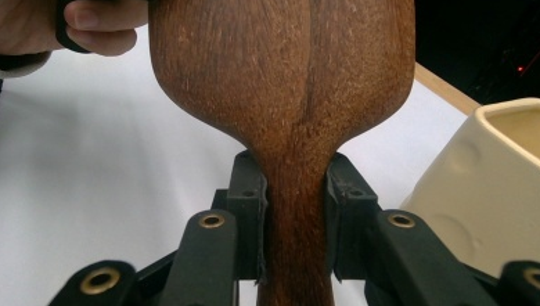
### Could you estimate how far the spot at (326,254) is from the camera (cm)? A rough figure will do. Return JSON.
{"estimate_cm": 8}

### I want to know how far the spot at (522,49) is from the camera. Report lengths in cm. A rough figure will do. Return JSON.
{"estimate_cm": 146}

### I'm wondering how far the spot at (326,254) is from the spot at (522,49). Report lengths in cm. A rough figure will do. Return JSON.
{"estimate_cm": 190}

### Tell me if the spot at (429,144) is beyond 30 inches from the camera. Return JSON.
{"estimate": false}

